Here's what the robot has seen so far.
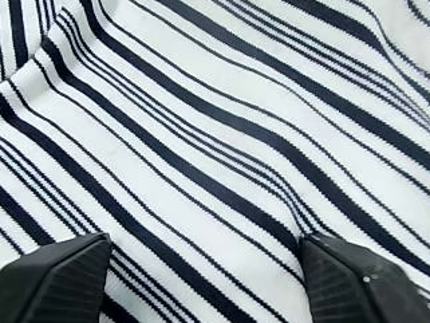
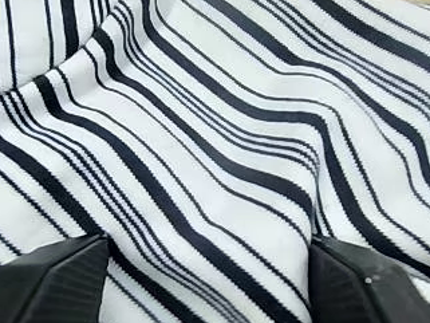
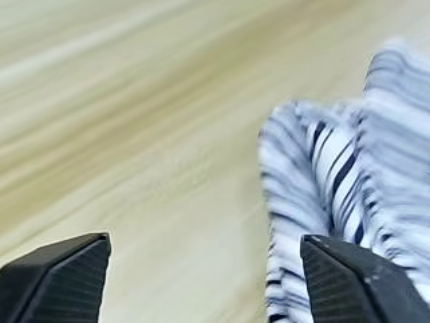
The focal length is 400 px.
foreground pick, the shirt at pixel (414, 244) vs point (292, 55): shirt at pixel (414, 244)
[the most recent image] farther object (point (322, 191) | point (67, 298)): point (322, 191)
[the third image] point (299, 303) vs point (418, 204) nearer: point (299, 303)
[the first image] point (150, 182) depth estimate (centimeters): 11
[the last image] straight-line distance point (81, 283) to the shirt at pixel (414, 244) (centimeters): 15
